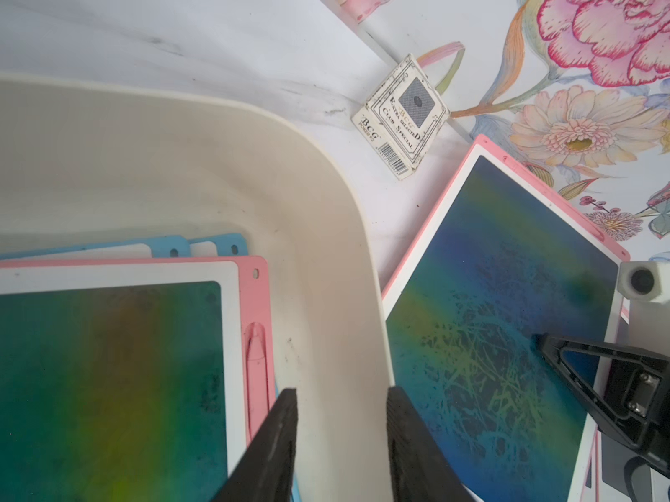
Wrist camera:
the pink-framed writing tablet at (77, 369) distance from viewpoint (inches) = 4
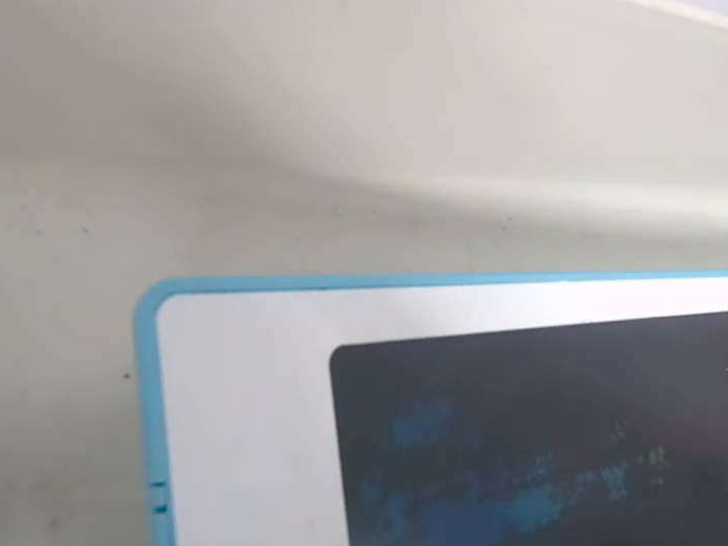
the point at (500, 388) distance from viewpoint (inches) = 5
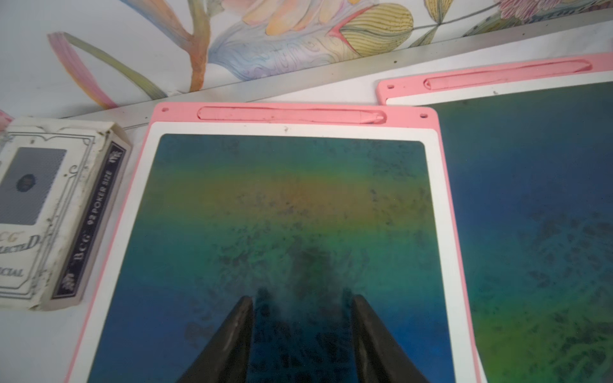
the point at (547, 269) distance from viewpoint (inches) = 4
